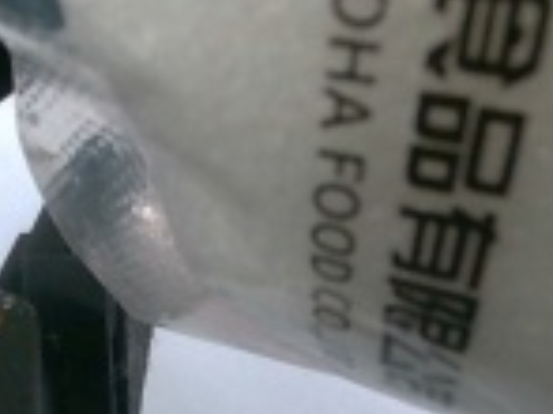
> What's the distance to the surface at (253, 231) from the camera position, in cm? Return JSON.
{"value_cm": 7.0}
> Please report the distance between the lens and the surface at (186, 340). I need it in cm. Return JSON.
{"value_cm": 28.5}
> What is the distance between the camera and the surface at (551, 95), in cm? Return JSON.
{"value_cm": 5.3}
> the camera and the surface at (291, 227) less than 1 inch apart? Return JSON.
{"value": false}
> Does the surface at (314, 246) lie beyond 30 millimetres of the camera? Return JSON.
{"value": true}
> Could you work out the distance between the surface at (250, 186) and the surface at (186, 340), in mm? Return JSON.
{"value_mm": 225}
